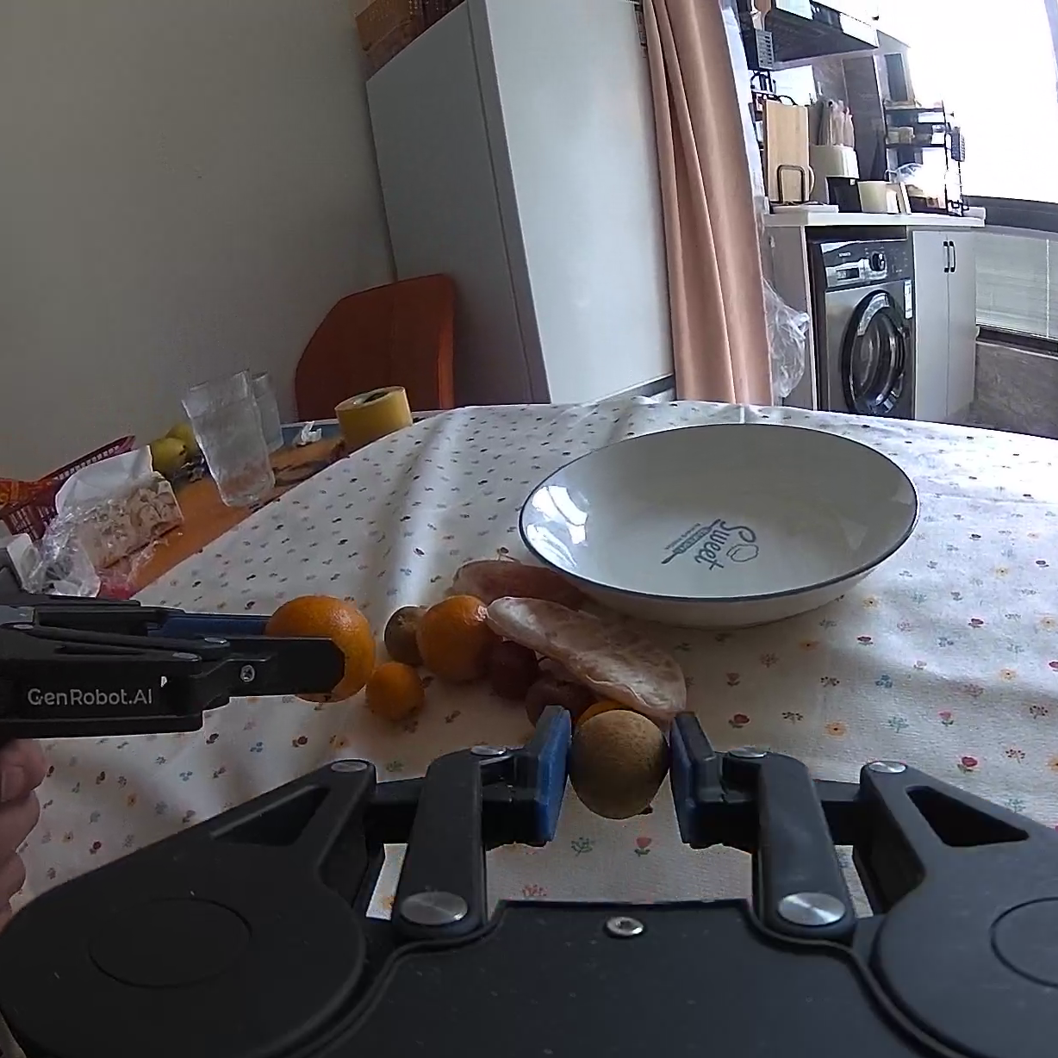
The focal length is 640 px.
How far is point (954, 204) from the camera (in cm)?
209.5
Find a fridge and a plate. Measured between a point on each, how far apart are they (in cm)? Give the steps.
Fridge: at (511, 122), depth ~ 89.4 cm
Plate: at (722, 526), depth ~ 36.4 cm
Gap in the image plane ~ 78.1 cm
Depth gap = 89.4 - 36.4 = 53.0 cm
Straight-line distance = sqrt(gap in the image plane**2 + depth gap**2) = sqrt(78.1**2 + 53.0**2) = 94.4 cm
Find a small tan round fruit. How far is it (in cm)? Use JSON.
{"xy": [616, 763], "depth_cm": 11.7}
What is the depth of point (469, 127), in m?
0.942
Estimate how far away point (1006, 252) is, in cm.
214.7
